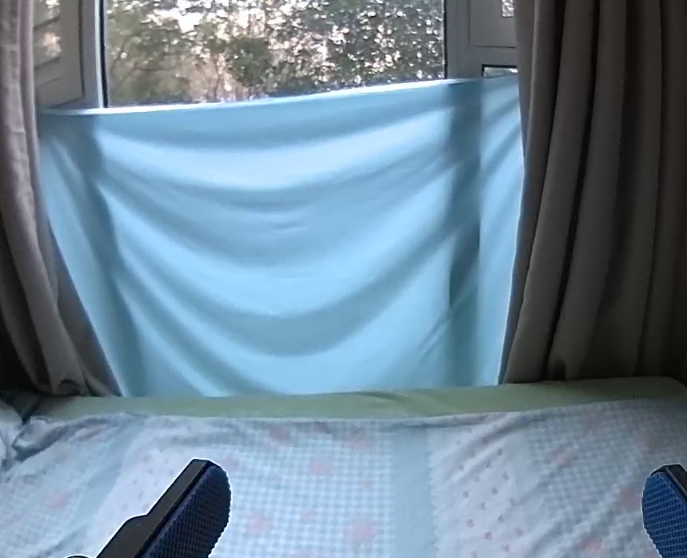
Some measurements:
Give the depth of the surface at (68, 144) relative to the camera.
Answer:
113.1 centimetres
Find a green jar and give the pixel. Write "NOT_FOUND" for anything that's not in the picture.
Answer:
NOT_FOUND
Quick one: depth of the blue cloth at (279, 237)? Write "NOT_FOUND" for anything that's not in the picture.
Answer:
116.6 centimetres
